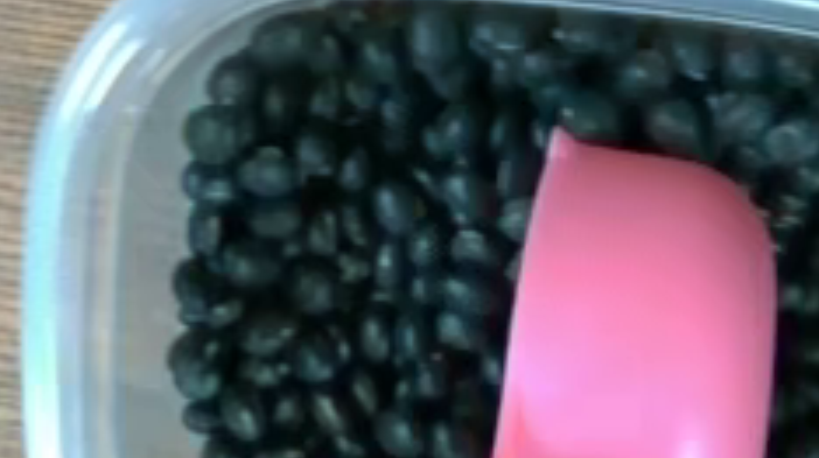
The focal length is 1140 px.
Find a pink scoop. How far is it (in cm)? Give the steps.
Location: (638, 389)
Opposite edges: (509, 367), (769, 403)
Size in the image = sqrt((769 - 509)**2 + (403 - 367)**2) = 262 px
Real size ~ 3.9 cm
Distance from the camera = focal length * real size / size in the image = 1140 * 3.9 / 262 = 17.0 cm
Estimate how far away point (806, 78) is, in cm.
17.5
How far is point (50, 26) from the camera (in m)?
0.203
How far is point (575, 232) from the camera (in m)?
0.163
